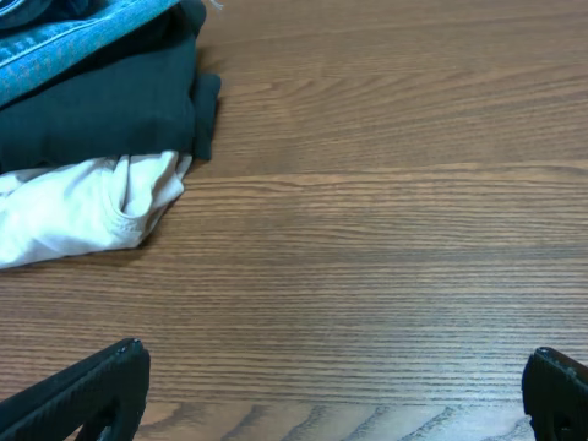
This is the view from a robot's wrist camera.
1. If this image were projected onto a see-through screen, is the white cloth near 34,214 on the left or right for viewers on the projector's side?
left
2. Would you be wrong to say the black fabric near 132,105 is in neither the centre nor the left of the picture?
yes
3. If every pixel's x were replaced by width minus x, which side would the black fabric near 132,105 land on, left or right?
right
